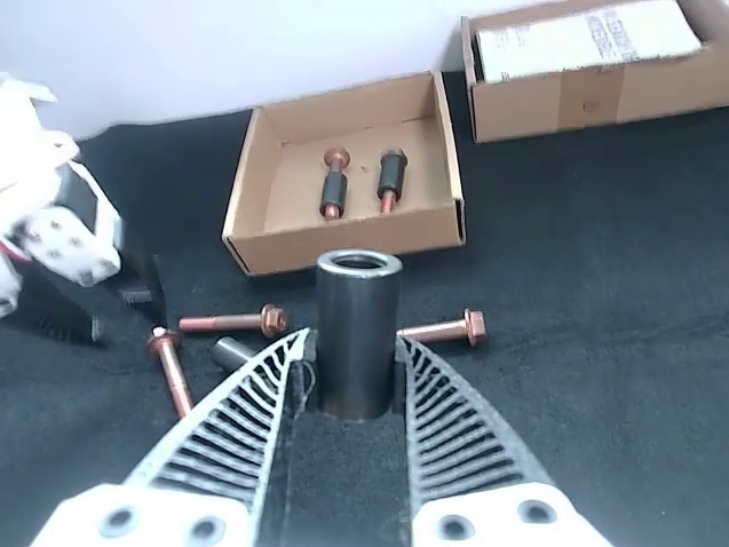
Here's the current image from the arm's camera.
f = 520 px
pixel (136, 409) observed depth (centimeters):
32.1
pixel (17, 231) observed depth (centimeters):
21.8
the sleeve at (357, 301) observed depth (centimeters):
11.7
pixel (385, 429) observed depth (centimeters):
27.8
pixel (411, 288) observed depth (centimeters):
33.3
